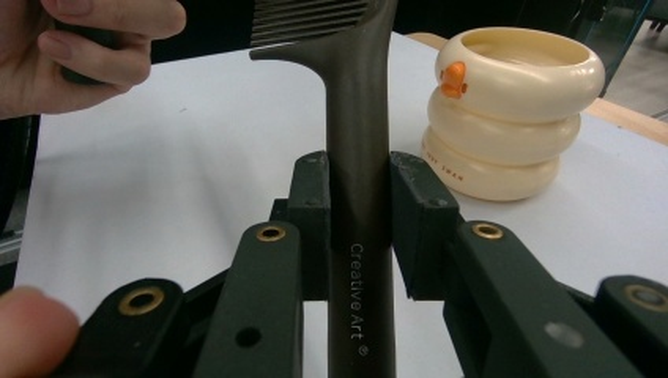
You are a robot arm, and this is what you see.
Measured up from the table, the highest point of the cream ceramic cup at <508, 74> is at 101 mm.
